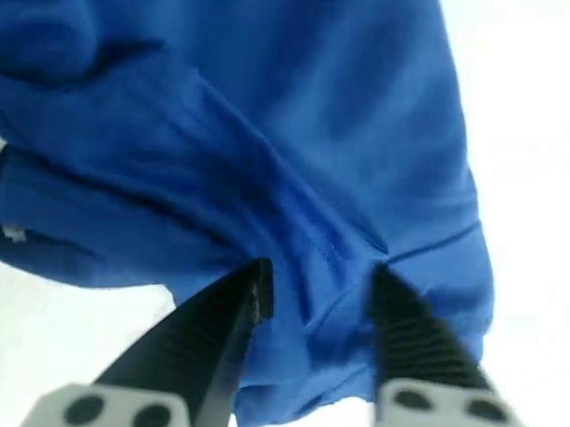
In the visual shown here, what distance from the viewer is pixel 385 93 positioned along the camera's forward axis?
13.1 centimetres

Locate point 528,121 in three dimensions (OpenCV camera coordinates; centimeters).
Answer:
(8.9, -3.4, 15.1)

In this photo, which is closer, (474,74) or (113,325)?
(474,74)

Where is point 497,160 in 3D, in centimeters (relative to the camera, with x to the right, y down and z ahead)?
(8.0, -2.0, 15.5)

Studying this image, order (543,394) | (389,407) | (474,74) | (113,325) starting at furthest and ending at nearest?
(543,394) > (113,325) > (474,74) > (389,407)

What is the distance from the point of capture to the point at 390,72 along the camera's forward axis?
128 mm

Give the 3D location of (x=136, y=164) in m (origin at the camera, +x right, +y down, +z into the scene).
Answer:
(-0.048, -0.016, 0.137)

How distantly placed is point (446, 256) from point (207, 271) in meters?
0.09

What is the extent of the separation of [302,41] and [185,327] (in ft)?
0.29

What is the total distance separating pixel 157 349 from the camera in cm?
9.1

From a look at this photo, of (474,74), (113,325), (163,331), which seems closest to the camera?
(163,331)

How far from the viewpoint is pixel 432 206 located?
14.8 centimetres

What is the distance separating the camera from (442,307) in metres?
0.16

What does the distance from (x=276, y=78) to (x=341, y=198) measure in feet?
0.15

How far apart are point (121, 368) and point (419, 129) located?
111mm

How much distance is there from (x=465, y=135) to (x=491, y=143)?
0.02 m

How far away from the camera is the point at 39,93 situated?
12.6cm

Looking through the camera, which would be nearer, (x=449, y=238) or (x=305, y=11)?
(x=305, y=11)

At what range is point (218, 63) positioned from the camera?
0.13m

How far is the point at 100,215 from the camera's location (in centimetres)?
14.0

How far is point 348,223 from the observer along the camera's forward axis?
147 mm

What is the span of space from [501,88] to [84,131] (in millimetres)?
140

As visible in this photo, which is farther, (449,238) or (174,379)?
(449,238)
